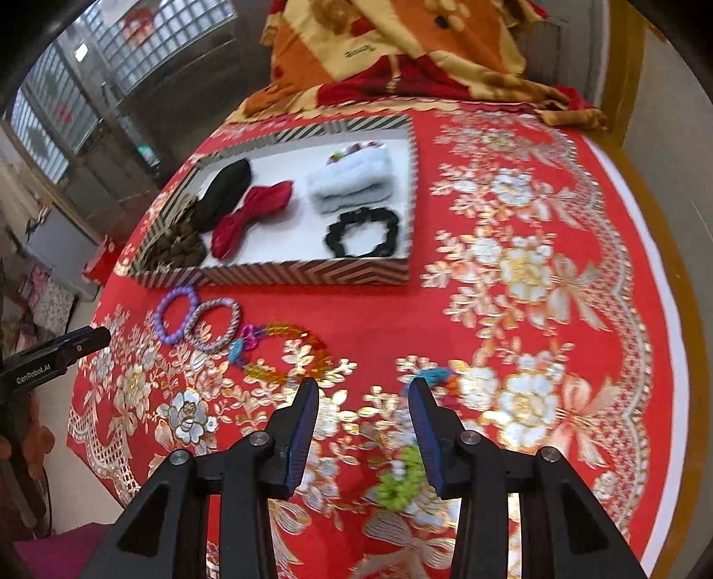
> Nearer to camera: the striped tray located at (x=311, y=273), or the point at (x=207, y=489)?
the point at (x=207, y=489)
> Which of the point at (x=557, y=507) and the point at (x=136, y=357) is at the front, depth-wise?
the point at (x=557, y=507)
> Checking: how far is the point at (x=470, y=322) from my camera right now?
approx. 18.6 cm
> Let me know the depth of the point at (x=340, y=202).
approx. 24.2 cm
